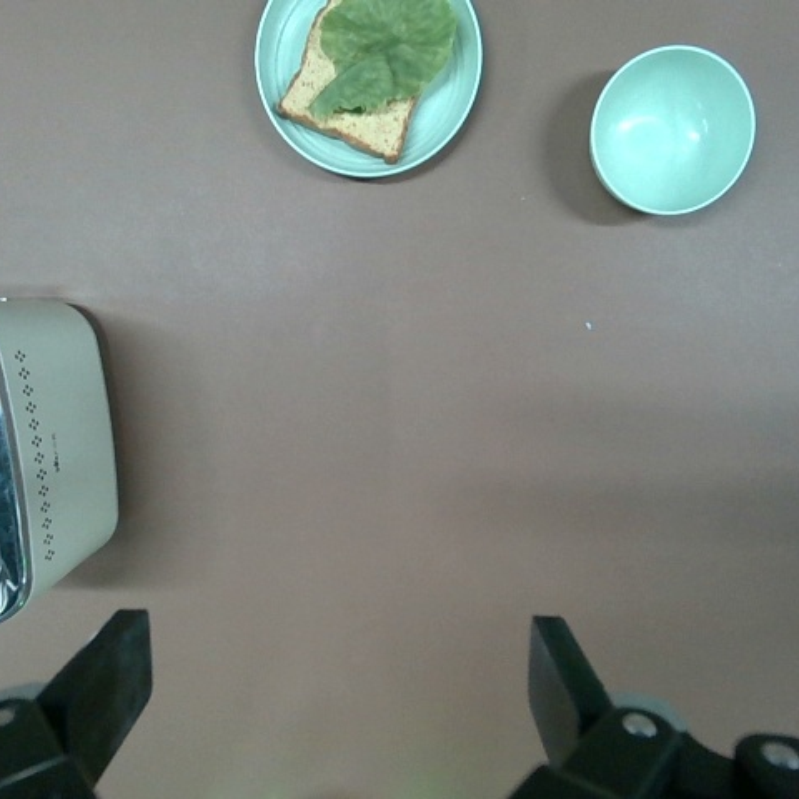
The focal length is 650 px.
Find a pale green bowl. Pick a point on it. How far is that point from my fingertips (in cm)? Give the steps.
Where the fingertips would meet: pixel (340, 650), depth ≈ 16.4 cm
Pale green bowl: pixel (673, 124), depth ≈ 56.4 cm
Ahead = object depth − fingertip depth = 56.4 − 16.4 = 40.0 cm
Right of the fingertips ≈ 26.7 cm
Down from the fingertips ≈ -31.1 cm
Total distance = √(ahead² + right² + down²) = √(40.0² + 26.7² + (-31.1)²) = 57.3 cm
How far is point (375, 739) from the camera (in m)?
0.68
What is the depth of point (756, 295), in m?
0.60
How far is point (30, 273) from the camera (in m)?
0.62
